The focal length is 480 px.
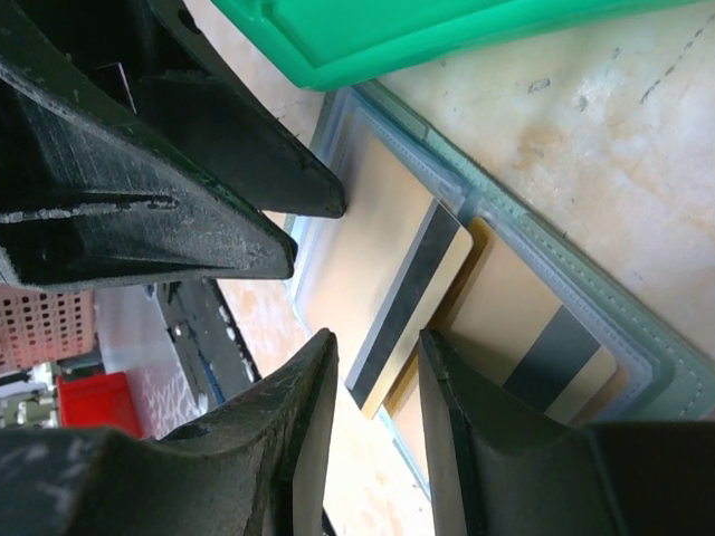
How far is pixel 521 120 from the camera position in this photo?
0.392 feet

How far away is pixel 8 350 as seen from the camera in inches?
33.03

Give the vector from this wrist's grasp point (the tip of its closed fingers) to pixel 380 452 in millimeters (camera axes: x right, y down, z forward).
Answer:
(2, 53, 46)

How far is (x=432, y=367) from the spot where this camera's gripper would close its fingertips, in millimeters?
40

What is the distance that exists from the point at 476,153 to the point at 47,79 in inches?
4.23

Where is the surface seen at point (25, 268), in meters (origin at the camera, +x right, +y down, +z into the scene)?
(-0.094, 0.000, 0.144)

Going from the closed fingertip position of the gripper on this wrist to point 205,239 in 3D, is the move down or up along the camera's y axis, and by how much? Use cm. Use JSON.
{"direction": "up", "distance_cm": 2.9}

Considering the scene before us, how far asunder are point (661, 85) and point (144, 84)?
15.5 cm

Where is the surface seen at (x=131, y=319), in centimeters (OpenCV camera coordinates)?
(-27.1, 6.3, 60.1)

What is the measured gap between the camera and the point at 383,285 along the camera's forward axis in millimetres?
170

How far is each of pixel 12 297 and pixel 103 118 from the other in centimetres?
80.8

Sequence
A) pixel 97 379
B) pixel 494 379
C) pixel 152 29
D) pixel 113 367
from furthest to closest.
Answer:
1. pixel 113 367
2. pixel 97 379
3. pixel 152 29
4. pixel 494 379

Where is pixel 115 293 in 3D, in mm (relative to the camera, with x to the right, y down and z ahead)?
(-323, 34, 670)

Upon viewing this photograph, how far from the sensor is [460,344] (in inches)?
5.76

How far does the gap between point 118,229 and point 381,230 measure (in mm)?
81

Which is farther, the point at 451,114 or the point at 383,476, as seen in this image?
the point at 383,476

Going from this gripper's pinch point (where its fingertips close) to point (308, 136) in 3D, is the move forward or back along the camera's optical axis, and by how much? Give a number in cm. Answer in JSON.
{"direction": "forward", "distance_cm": 5.9}

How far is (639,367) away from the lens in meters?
0.10

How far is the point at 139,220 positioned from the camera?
0.14 m

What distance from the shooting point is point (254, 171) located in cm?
17.5

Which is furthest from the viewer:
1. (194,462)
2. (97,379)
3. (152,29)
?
(97,379)

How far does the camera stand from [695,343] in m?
0.09

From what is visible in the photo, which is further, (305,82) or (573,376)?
(305,82)

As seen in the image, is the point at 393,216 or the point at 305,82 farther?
the point at 393,216

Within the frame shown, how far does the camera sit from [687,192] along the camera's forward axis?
90mm

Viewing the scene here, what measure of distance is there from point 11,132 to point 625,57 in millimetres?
152

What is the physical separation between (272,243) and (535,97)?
0.08 meters
